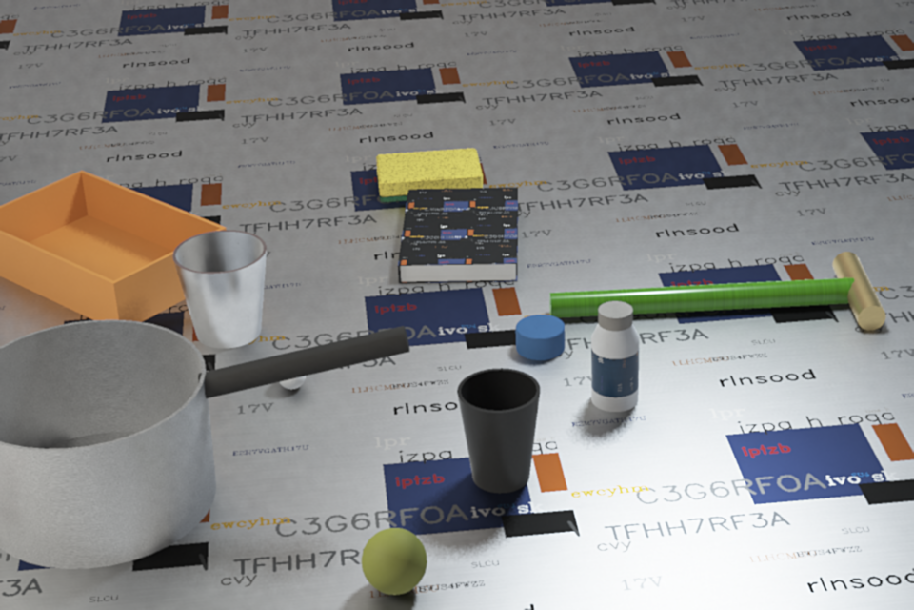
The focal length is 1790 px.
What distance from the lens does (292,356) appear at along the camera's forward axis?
144.6cm

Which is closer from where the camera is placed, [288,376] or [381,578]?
[381,578]

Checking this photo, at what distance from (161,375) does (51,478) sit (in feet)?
0.627

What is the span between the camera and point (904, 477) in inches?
58.54

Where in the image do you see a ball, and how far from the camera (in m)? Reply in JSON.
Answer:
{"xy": [394, 560], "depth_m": 1.348}

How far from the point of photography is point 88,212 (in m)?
1.967

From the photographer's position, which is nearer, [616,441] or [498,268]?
[616,441]

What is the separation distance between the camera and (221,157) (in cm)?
209.6

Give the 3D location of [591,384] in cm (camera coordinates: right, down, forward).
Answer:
(12.0, 7.1, 159.8)

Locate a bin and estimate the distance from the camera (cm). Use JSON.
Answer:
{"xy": [97, 243], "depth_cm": 190.9}

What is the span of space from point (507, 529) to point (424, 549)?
10.2cm

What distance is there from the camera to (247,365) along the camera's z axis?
1.449 metres

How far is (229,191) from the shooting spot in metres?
2.016

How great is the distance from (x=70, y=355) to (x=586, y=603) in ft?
1.653

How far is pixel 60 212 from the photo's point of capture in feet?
6.359

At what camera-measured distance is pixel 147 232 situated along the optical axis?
190.6 centimetres

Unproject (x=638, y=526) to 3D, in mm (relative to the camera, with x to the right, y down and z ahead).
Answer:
(146, 179, 1442)

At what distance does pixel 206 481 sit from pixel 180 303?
362mm

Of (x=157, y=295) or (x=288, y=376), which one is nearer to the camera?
(x=288, y=376)
